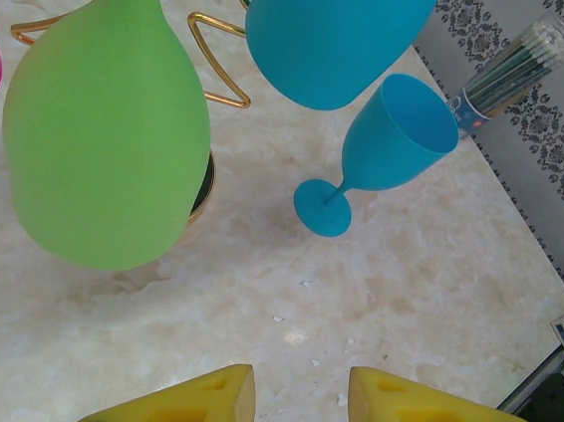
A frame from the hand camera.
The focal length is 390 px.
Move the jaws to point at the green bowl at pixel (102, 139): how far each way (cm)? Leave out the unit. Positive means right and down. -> (-6.3, -4.7)
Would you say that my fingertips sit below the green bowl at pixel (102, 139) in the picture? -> yes
